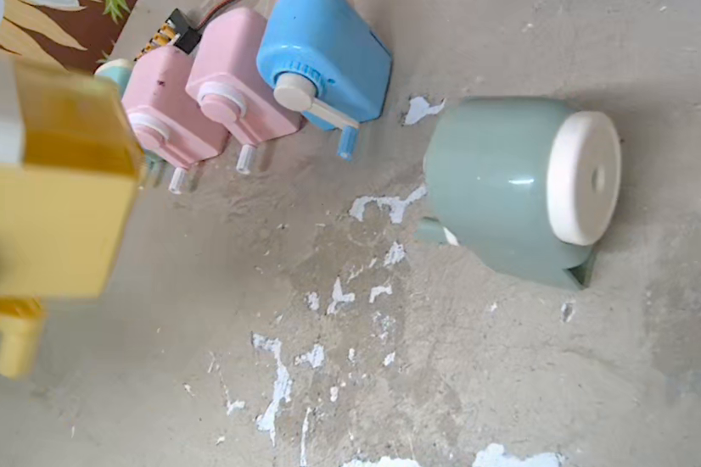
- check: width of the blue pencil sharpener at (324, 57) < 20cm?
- Yes
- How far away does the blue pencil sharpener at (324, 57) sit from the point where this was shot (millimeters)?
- Approximately 357mm
